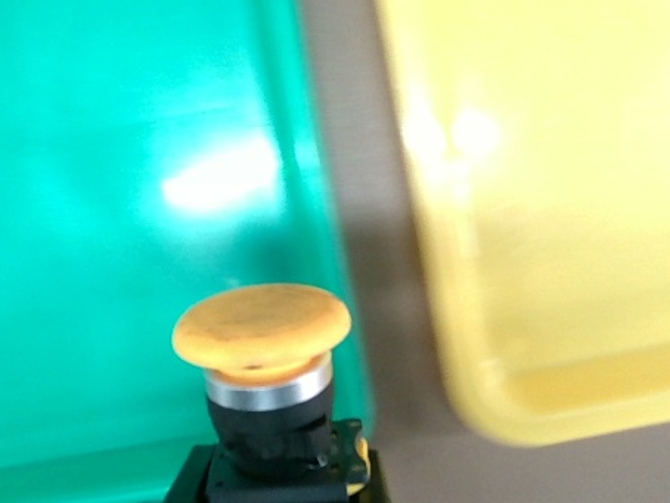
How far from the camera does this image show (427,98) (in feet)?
0.82

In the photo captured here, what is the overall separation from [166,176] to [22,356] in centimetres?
11.1

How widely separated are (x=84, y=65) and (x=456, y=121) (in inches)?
6.62

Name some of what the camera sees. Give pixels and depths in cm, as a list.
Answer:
- green tray (45, 140): 25.8 cm
- yellow-capped button (261, 329): 12.4 cm
- yellow tray (619, 214): 26.5 cm

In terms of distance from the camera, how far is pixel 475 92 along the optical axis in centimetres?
25.9

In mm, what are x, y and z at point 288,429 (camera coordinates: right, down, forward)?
(-10, 39, 123)

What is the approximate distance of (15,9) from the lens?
0.25 metres

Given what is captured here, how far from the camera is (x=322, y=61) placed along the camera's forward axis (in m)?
0.26

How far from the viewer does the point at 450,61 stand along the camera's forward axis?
0.26 metres

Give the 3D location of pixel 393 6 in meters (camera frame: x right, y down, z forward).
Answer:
(0.024, -0.102, 0.242)

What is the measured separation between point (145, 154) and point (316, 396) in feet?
0.57

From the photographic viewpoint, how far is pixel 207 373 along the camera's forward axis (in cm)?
12.5

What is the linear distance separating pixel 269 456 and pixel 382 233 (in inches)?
6.04

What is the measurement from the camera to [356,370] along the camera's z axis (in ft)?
0.83

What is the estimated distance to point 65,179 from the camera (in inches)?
10.23
